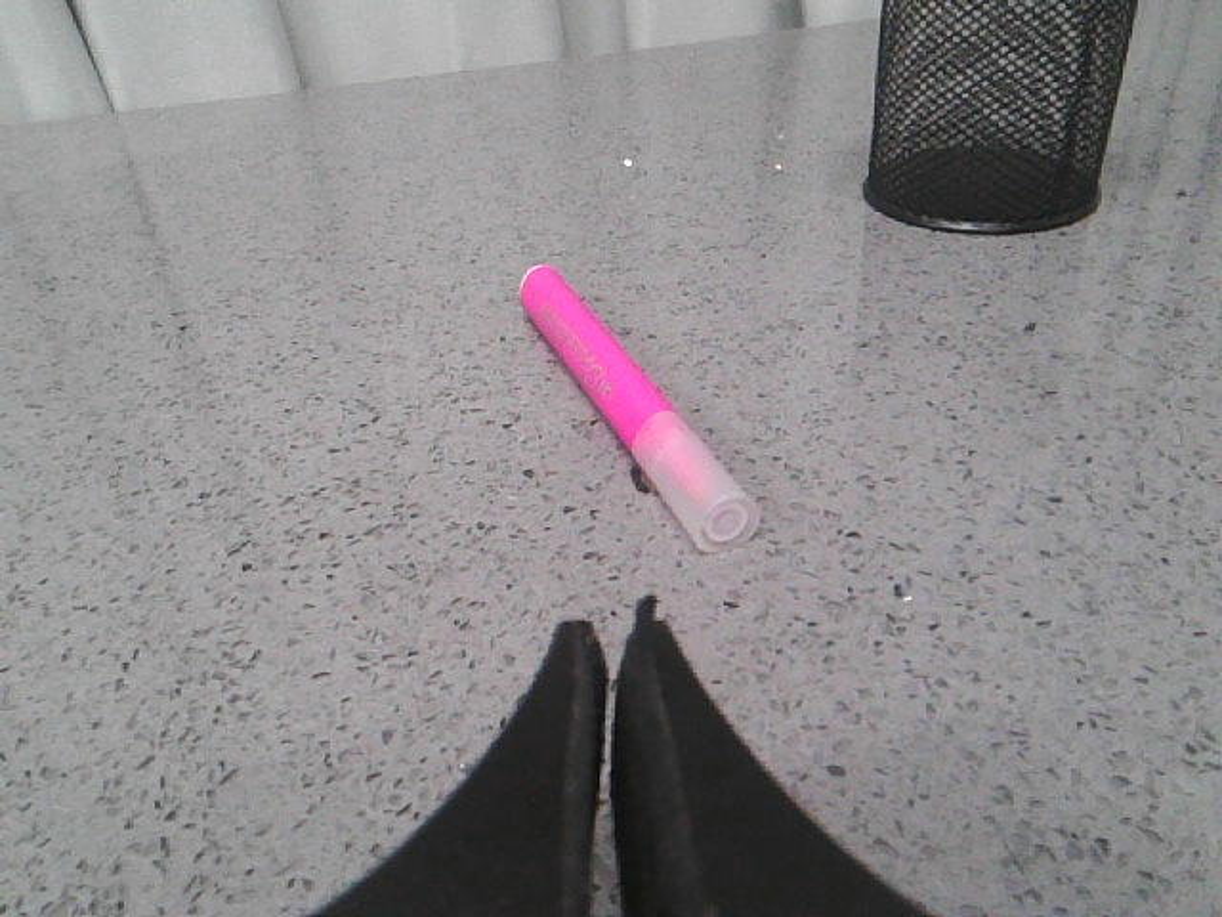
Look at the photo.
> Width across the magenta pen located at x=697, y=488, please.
1.5 centimeters.
